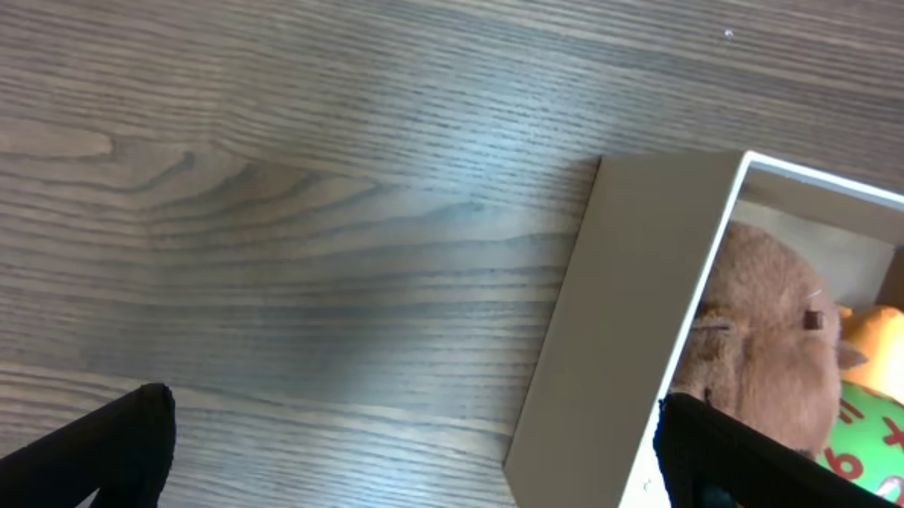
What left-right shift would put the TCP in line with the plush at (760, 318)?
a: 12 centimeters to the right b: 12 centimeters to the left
a
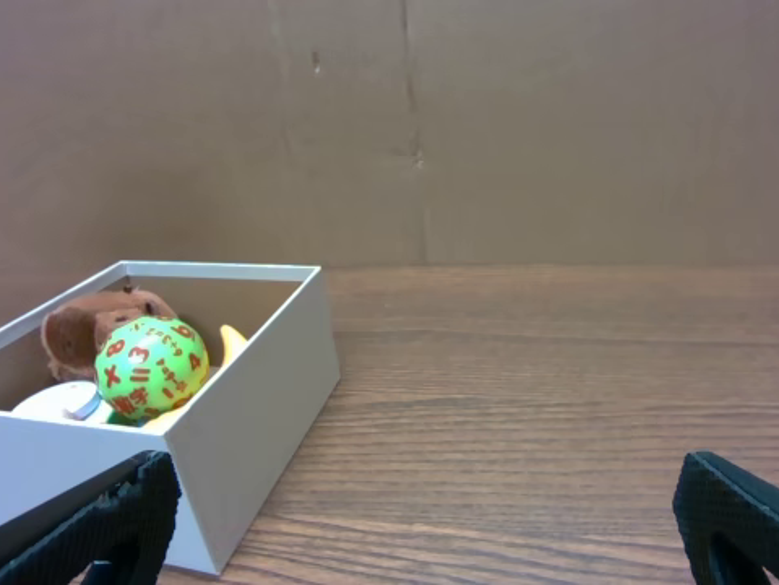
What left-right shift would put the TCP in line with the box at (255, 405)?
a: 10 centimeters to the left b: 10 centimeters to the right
a
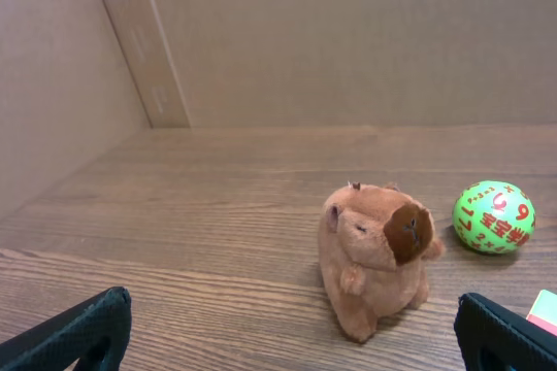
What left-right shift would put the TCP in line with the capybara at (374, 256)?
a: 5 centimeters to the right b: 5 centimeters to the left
a
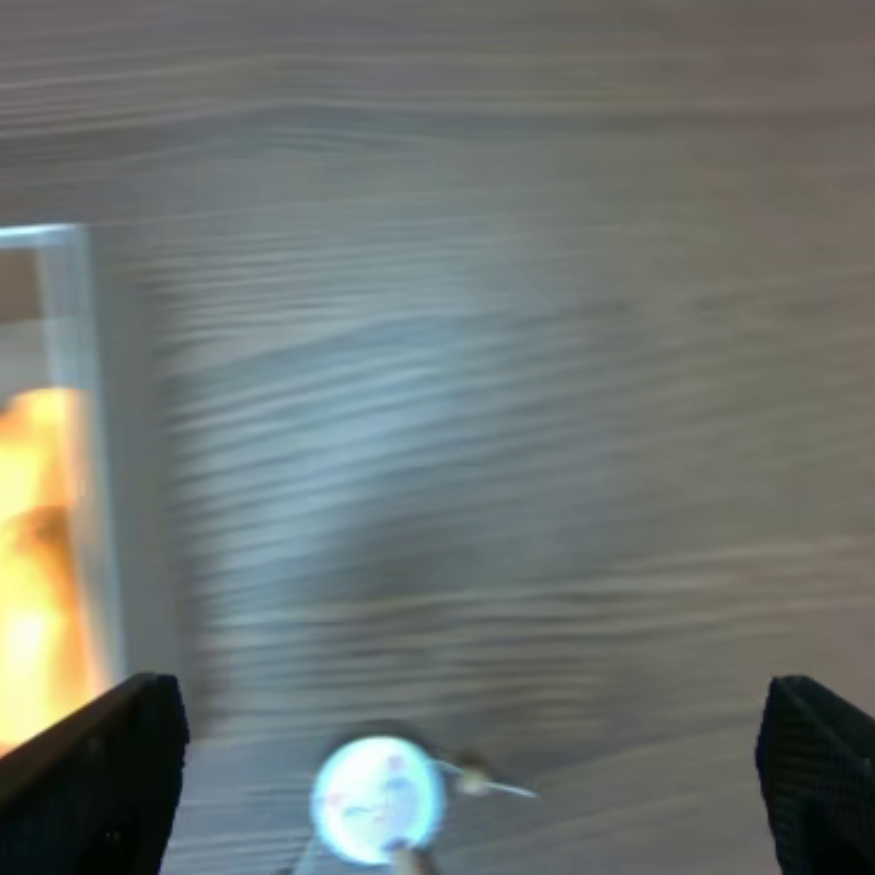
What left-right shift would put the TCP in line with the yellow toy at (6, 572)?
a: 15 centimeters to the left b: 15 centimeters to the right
a
